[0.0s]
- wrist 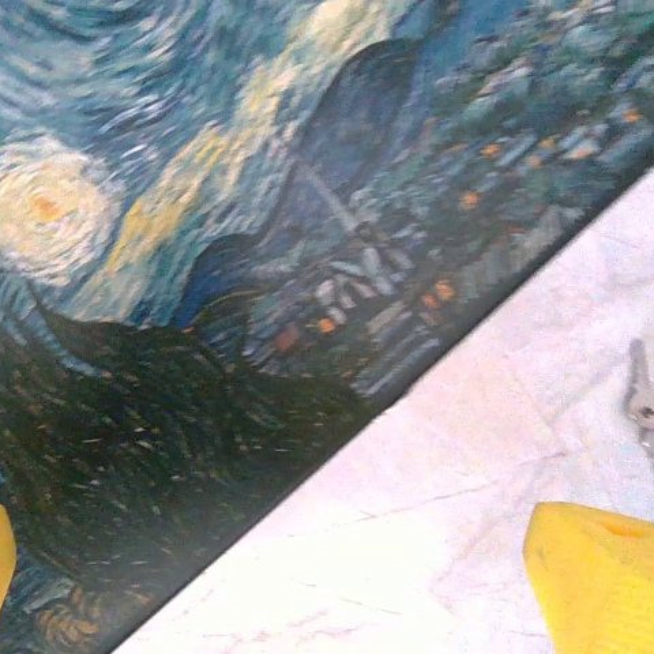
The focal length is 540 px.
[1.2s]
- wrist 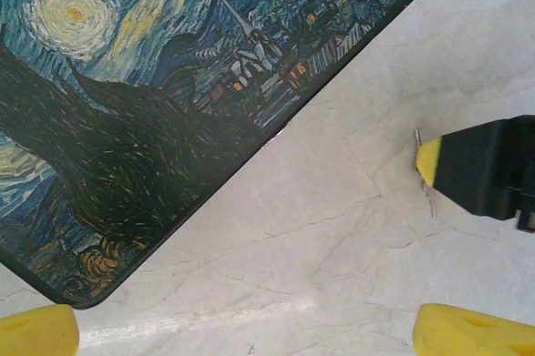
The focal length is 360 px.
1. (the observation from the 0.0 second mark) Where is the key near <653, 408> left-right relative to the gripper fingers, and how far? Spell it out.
nineteen centimetres right
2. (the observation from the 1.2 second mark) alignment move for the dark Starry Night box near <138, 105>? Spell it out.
four centimetres left; four centimetres up
